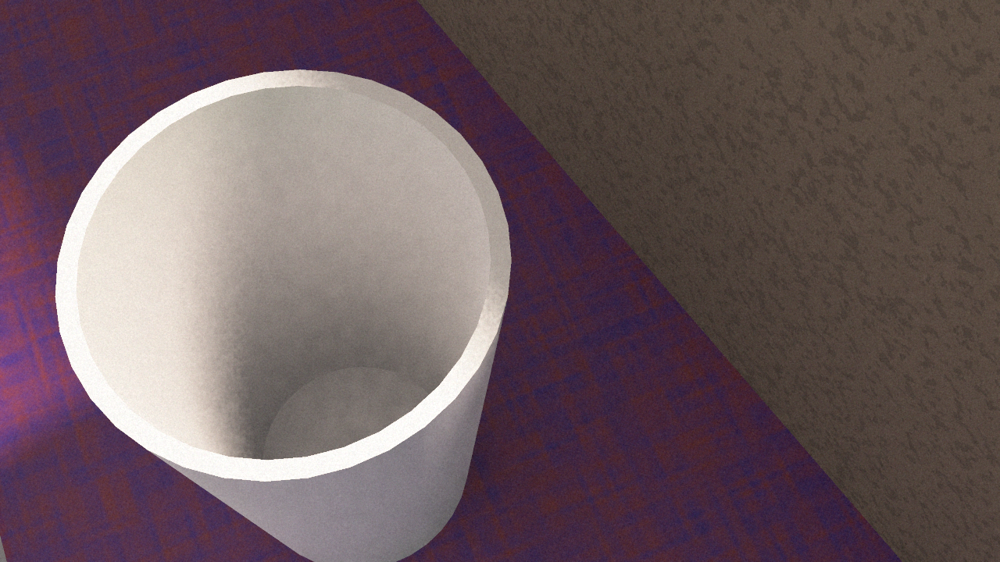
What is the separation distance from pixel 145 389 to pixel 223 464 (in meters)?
0.04

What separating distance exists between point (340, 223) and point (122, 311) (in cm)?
4.6

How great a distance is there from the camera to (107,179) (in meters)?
0.20

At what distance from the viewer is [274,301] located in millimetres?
254

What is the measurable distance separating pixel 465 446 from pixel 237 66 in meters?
0.14

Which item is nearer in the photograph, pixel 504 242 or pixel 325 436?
pixel 504 242

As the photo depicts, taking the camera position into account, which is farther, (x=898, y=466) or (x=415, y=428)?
(x=898, y=466)

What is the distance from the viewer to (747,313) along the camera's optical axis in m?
0.27

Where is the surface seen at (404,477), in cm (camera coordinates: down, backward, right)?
(3.0, -20.1, -1.5)

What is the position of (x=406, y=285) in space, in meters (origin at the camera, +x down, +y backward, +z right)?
(0.001, -0.249, -0.018)

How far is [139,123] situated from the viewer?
318 millimetres

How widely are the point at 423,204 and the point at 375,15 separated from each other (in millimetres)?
124

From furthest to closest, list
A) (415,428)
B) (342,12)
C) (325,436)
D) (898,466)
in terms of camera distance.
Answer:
(342,12)
(325,436)
(898,466)
(415,428)

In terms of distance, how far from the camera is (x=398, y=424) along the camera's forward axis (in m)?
0.18

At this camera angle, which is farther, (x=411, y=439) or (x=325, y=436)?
(x=325, y=436)

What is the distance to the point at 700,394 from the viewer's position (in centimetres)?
28.7

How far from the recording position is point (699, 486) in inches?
10.96

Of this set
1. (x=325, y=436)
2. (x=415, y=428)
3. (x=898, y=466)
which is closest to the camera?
(x=415, y=428)

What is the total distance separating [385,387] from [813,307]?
95 millimetres

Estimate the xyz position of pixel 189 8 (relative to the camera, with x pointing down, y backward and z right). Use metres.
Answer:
(-0.069, -0.333, -0.079)

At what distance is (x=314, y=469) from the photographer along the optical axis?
0.18 m

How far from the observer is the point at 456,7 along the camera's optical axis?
310 millimetres
